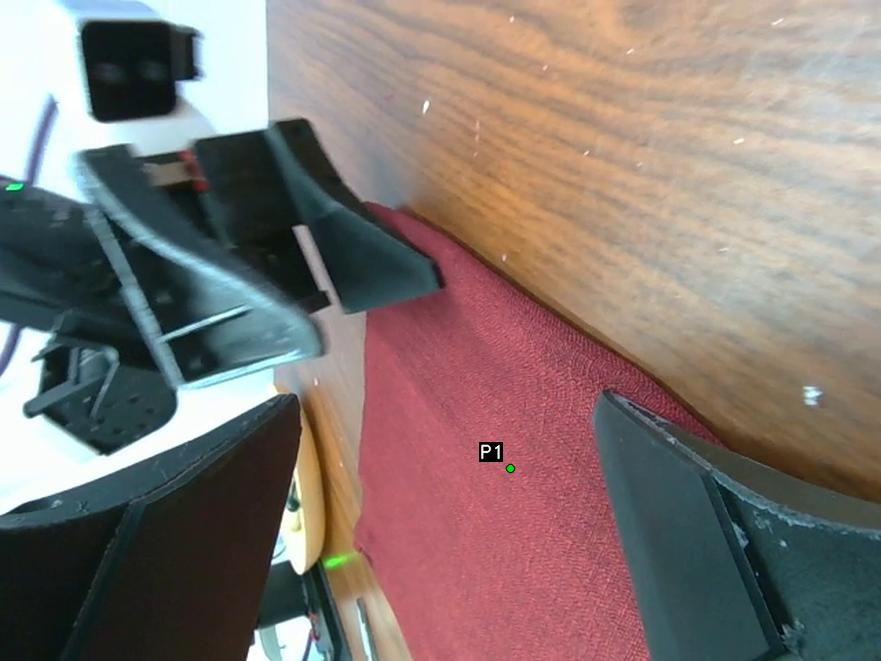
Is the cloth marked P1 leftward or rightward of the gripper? Hmm, right.
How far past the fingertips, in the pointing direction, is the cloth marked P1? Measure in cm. Around 1.0 centimeters forward.
